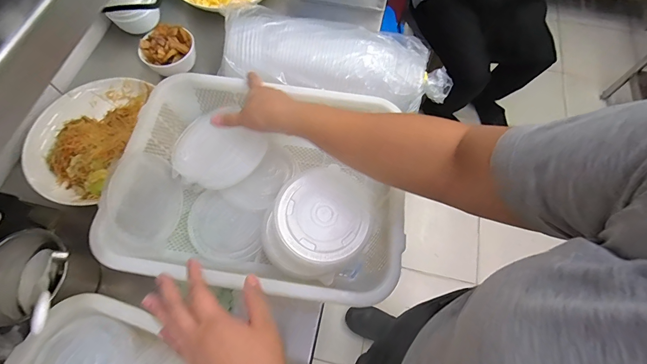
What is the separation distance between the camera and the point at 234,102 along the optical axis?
56.6cm

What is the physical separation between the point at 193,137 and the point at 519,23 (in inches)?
46.64

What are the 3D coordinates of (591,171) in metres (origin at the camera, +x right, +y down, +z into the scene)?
(0.164, -0.006, 0.203)

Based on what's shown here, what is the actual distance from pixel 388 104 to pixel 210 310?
0.387m

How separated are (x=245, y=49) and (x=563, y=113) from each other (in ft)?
6.169

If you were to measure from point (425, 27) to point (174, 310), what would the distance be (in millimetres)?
1286

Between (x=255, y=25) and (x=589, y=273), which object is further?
(x=255, y=25)

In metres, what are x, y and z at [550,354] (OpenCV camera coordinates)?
(0.112, 0.086, 0.164)

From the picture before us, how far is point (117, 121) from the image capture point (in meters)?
0.609

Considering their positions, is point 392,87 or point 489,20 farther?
point 489,20

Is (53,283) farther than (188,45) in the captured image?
No

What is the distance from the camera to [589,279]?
0.172 meters

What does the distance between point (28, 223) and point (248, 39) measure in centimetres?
44.1

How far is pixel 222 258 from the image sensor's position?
1.707 ft

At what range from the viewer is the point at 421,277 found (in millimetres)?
1314

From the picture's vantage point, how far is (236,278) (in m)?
0.418

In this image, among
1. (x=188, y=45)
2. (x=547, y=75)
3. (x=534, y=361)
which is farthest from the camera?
(x=547, y=75)

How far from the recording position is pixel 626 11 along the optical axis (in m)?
1.796

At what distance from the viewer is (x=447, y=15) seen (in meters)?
1.192

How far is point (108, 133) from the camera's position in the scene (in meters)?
0.585

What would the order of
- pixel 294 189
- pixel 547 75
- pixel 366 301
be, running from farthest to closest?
pixel 547 75
pixel 294 189
pixel 366 301

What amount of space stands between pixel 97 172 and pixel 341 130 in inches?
16.41

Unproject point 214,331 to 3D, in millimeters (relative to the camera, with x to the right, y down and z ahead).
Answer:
(-93, 129, 285)
